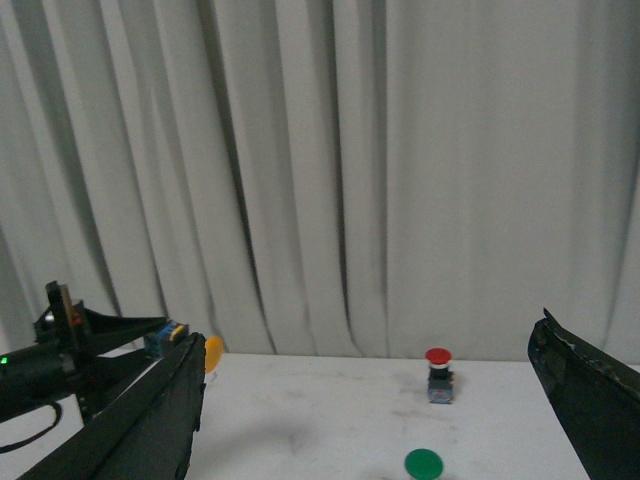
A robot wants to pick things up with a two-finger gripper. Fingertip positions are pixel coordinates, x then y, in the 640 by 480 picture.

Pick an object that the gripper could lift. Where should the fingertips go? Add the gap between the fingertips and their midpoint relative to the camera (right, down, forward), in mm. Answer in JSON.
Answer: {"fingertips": [[420, 372], [461, 373]], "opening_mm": 58, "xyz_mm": [175, 188, 582]}

